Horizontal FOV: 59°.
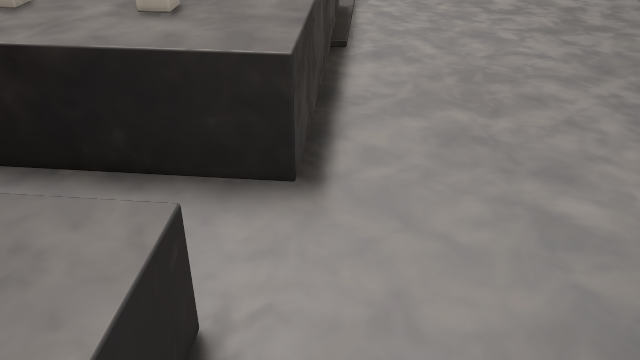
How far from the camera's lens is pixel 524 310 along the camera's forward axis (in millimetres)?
308

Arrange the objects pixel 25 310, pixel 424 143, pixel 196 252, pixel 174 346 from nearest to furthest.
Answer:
1. pixel 25 310
2. pixel 174 346
3. pixel 196 252
4. pixel 424 143

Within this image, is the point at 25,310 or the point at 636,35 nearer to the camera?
the point at 25,310

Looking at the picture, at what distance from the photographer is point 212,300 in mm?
314

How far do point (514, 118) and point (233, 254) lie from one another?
1.003 feet

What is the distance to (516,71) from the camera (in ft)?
2.043

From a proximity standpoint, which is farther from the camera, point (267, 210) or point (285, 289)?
point (267, 210)

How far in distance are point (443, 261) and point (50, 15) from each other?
0.355 m

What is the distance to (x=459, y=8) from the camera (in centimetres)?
85.2

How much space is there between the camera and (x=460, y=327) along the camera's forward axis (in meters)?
0.297

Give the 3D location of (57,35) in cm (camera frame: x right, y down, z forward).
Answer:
(-18.7, -10.3, 40.1)

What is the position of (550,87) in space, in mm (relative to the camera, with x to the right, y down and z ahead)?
(239, -96, 583)

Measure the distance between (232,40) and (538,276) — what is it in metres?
0.251

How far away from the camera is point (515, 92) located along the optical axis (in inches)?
22.49

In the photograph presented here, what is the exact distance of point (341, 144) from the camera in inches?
18.66

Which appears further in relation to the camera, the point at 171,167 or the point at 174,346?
the point at 171,167

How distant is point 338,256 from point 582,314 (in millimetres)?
140

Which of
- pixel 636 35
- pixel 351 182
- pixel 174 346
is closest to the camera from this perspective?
pixel 174 346

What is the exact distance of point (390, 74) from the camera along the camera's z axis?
2.015ft

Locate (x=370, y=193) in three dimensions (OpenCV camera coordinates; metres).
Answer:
(0.037, 0.010, 0.409)

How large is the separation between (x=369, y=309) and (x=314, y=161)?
16.8 centimetres

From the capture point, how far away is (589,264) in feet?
1.119
